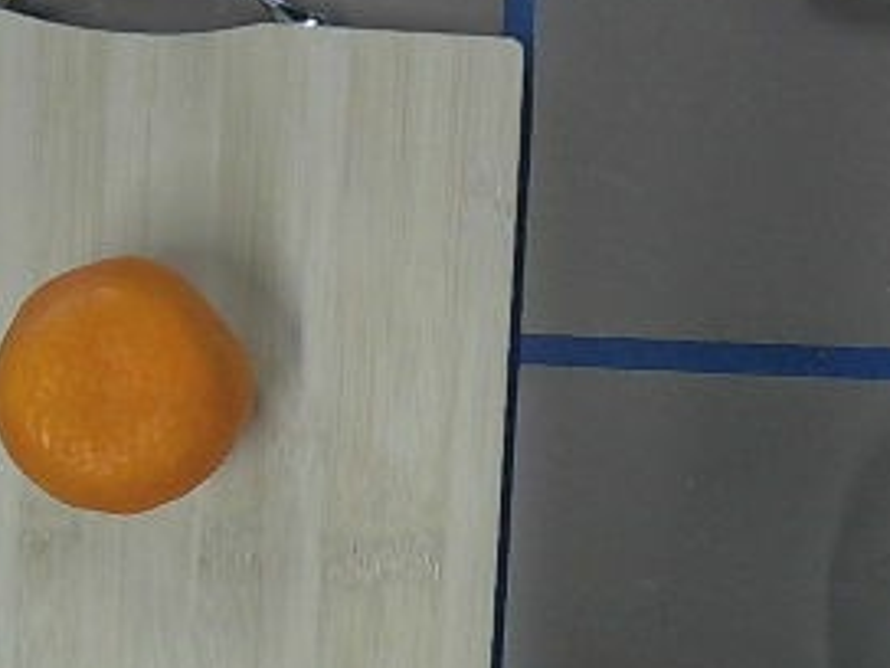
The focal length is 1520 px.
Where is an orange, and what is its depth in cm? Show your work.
Pixel: (122, 384)
Opposite edges: (27, 299), (205, 477)
Span in pixels = √((205 − 27)² + (477 − 299)²) = 252 px
Actual span ≈ 6.9 cm
Distance from the camera = focal length × actual span / span in pixels = 1520 × 6.9 / 252 = 41.6 cm
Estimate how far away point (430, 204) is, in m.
0.474
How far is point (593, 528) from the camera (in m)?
0.489
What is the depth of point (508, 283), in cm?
47.5
